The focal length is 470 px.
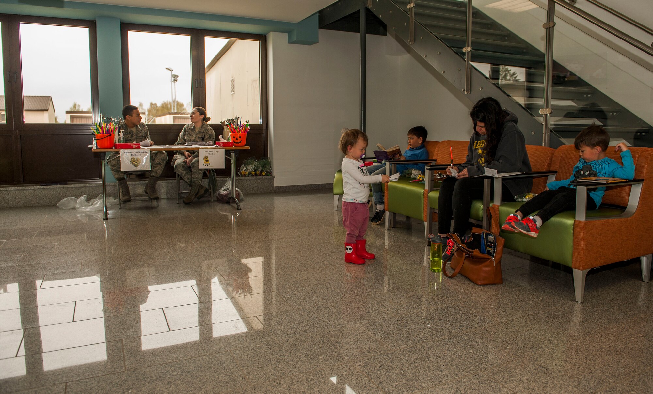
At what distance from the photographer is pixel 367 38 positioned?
26.3 feet

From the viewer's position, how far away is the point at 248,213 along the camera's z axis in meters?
5.47

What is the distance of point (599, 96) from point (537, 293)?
72.2 inches

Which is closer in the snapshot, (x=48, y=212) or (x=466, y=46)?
(x=466, y=46)

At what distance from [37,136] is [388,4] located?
198 inches

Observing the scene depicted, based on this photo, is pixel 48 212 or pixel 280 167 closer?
pixel 48 212

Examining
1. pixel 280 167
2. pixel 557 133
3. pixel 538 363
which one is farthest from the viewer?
pixel 280 167

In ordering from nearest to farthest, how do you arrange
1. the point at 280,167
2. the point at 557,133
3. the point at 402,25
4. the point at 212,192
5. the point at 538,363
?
1. the point at 538,363
2. the point at 557,133
3. the point at 402,25
4. the point at 212,192
5. the point at 280,167

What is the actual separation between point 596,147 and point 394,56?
5691mm

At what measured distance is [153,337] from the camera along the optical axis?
7.20 feet

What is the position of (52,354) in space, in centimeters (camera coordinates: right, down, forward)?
(-118, 68, 203)

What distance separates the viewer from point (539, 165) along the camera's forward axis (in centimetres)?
363

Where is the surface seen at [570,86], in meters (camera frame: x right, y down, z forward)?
(1.96, -0.88, 3.77)

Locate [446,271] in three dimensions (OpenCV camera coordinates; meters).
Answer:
(0.83, 0.51, 3.24)

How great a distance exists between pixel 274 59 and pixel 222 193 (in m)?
2.38

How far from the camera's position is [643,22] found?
13.0ft

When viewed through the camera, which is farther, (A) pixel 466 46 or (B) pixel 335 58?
(B) pixel 335 58

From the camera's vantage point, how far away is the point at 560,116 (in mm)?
3807

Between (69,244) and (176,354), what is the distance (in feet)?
8.28

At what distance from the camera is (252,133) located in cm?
763

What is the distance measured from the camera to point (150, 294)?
9.09 ft

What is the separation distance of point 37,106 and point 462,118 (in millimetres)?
5991

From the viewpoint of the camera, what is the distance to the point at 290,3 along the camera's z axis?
5836mm
